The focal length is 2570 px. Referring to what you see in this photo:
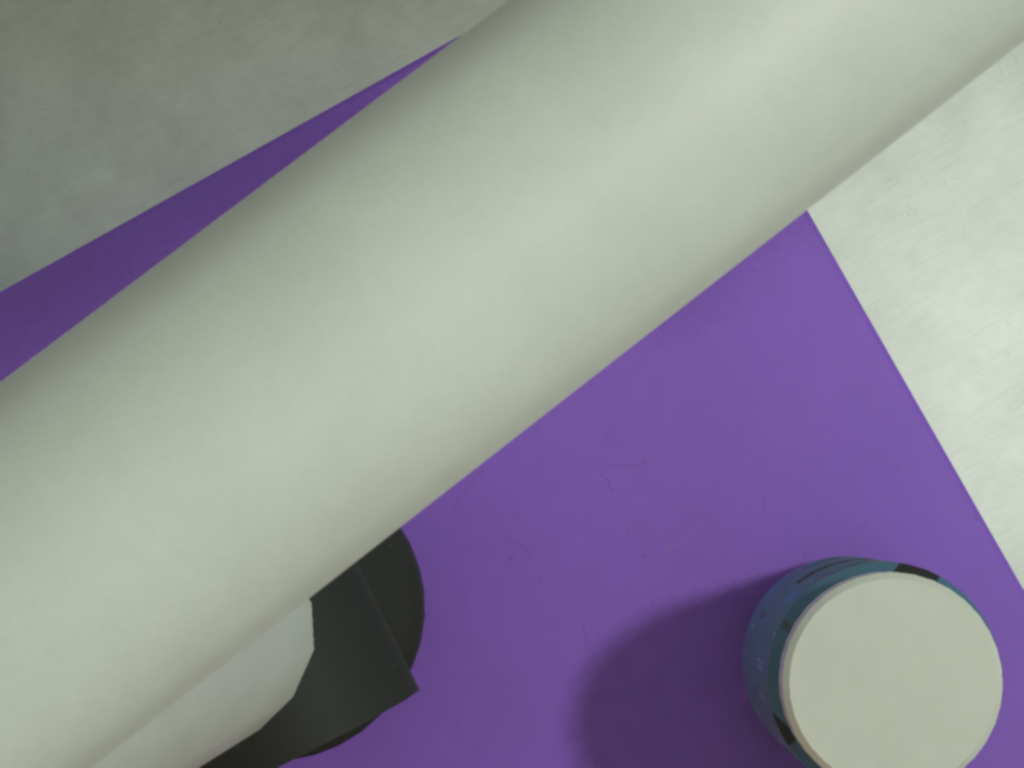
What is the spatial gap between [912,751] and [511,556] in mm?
185

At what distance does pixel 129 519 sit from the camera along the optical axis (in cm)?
41.2

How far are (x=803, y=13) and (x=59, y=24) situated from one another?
4.861ft

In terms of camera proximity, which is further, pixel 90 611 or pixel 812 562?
pixel 812 562

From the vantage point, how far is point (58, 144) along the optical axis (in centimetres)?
184.5

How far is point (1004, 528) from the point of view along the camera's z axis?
1.830 metres

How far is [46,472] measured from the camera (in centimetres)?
41.3

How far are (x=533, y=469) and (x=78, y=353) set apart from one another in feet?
1.714

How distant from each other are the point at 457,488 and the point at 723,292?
12.1 centimetres

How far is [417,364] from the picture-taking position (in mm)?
420

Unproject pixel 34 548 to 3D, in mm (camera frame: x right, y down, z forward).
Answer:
(-76, 26, 410)

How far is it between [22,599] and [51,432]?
28mm

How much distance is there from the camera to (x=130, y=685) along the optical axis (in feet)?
1.382

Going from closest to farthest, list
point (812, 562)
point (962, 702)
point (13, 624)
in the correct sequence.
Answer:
point (13, 624)
point (962, 702)
point (812, 562)

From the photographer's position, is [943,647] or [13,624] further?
[943,647]

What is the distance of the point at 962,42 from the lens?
1.456 feet

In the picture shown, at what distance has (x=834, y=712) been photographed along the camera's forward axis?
0.816 metres

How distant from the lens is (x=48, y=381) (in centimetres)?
42.4

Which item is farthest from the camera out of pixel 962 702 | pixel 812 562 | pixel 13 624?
pixel 812 562

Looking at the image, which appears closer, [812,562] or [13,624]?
[13,624]

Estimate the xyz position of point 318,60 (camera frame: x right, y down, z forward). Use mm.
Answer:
(-139, -232, 1847)

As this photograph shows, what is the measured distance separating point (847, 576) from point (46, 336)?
0.310 meters

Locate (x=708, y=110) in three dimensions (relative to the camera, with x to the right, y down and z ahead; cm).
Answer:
(3.3, -4.5, 42.7)
